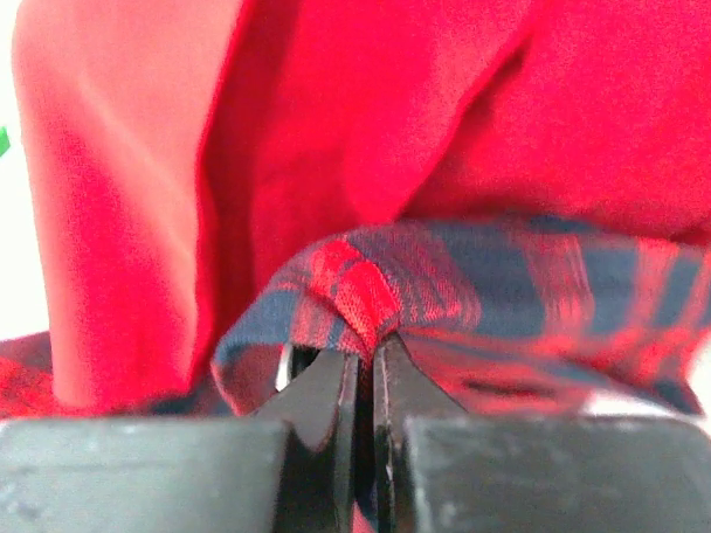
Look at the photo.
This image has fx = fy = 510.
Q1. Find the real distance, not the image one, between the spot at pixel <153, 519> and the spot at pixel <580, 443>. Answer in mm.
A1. 27

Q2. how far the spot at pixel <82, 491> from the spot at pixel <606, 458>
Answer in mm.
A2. 33

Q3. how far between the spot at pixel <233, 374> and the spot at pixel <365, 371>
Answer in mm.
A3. 54

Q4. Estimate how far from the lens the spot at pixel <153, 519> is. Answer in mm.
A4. 30

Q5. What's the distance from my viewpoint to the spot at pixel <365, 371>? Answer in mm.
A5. 107

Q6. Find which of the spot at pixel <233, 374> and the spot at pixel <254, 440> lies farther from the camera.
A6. spot at pixel <233, 374>

